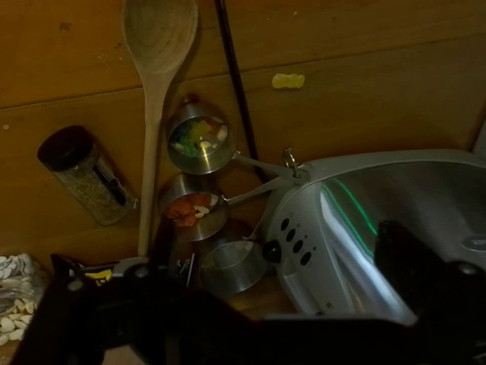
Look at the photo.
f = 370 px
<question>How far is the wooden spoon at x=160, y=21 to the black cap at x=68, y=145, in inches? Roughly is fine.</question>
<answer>5</answer>
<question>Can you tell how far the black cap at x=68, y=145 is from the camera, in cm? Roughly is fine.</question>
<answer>30</answer>
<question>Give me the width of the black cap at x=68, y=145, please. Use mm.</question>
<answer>42</answer>
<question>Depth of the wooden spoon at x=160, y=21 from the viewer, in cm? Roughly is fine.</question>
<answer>27</answer>
